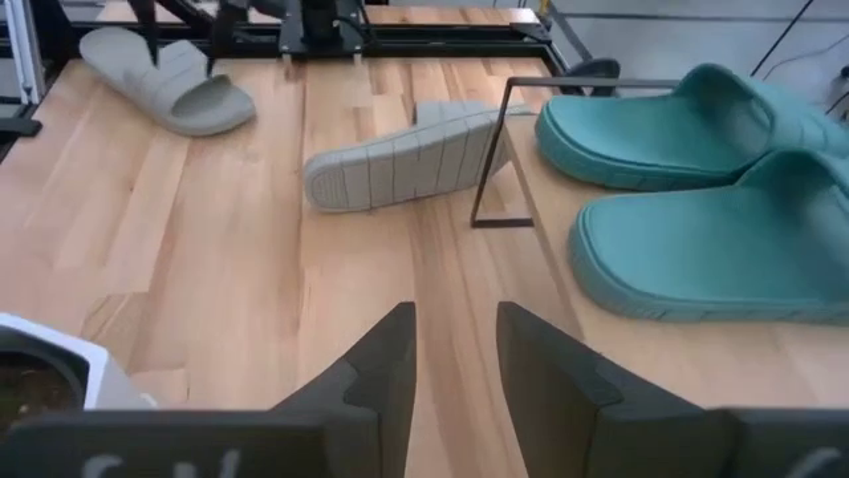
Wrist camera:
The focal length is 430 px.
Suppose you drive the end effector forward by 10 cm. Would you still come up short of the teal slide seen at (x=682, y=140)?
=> Yep.
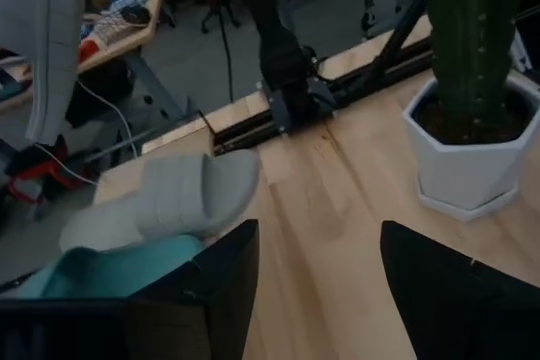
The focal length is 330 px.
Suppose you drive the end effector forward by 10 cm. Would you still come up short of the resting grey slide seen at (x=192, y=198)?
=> Yep.
